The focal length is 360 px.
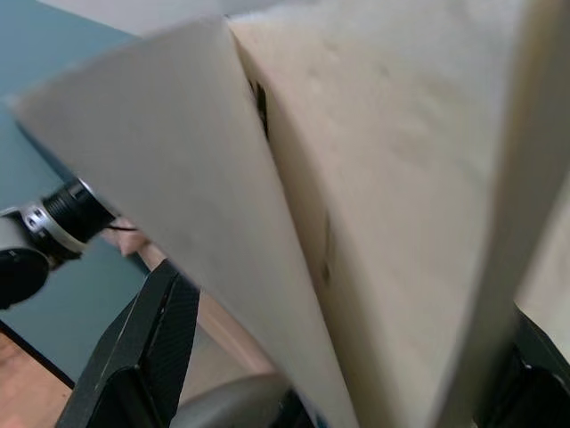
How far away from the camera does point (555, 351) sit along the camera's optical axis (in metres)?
0.070

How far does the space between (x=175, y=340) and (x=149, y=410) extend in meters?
0.014

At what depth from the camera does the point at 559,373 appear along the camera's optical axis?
0.066m

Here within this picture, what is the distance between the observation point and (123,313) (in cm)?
7.6

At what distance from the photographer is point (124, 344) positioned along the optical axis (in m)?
0.069

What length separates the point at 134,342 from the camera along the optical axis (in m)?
0.069

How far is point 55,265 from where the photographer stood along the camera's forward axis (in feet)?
1.116

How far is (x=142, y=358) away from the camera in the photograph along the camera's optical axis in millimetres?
67

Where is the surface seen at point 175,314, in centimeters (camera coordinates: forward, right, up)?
(8.0, -2.4, -2.3)

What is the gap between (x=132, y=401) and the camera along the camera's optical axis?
0.069 metres

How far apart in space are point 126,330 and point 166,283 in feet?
0.043

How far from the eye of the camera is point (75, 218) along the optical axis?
336 mm

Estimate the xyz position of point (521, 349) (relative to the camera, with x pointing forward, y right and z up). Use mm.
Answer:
(73, 48, -29)

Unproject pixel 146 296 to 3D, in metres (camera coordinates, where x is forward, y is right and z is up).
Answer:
(0.079, -0.030, -0.019)
